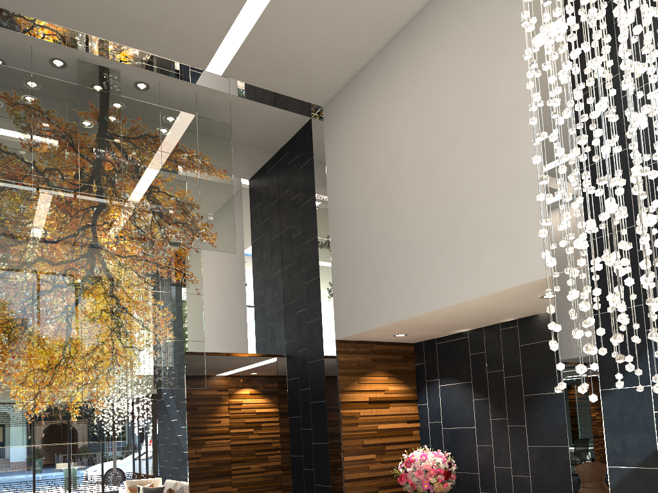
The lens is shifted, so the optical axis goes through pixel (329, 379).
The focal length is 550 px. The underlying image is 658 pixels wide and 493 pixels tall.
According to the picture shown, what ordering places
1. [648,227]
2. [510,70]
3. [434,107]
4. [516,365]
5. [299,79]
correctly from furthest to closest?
[299,79] > [516,365] > [434,107] > [510,70] > [648,227]

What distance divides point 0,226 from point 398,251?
4.10 metres

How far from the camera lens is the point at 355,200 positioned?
22.1 feet

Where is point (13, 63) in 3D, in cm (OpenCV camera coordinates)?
(-353, -354, 620)

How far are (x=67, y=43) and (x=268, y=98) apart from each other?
2.35 meters

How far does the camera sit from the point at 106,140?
6.25 metres

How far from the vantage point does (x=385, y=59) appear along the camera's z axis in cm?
621

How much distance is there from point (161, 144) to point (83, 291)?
206 cm

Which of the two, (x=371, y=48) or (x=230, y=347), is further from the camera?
(x=230, y=347)

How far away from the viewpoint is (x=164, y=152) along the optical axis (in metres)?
6.60

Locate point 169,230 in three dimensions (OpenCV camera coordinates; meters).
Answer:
(-1.88, -1.75, 6.53)

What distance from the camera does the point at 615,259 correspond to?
2331 mm

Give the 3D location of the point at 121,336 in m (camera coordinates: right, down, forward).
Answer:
(-2.29, -0.48, 6.12)

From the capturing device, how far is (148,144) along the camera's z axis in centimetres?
650

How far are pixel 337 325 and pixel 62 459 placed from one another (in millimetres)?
3672

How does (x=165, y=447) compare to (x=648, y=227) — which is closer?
(x=648, y=227)

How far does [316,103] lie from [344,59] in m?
0.91

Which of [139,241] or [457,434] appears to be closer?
[139,241]

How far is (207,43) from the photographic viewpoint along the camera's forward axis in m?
6.05

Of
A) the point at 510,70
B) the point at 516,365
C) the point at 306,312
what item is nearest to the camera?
the point at 510,70

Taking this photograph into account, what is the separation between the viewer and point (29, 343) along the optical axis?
18.5ft

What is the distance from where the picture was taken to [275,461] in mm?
11202

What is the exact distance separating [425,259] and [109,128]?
388 centimetres
